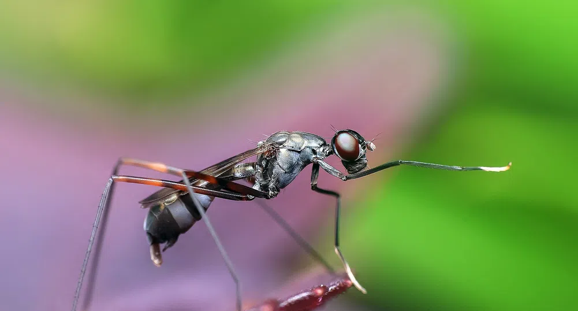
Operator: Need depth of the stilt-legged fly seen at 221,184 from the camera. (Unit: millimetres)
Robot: 27
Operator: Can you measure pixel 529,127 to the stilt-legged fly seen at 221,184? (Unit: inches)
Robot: 0.4
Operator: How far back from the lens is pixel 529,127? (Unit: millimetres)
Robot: 26
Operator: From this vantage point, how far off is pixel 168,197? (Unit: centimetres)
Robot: 2.7
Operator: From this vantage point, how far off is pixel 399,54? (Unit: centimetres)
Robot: 2.9
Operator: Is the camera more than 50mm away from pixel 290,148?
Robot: no
